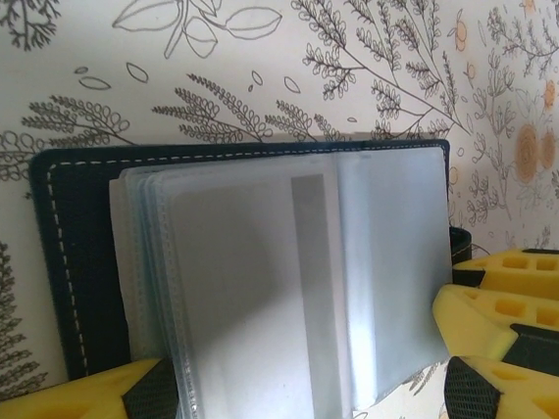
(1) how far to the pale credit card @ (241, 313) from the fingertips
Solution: 23 mm
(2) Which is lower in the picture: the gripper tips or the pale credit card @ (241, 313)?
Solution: the gripper tips
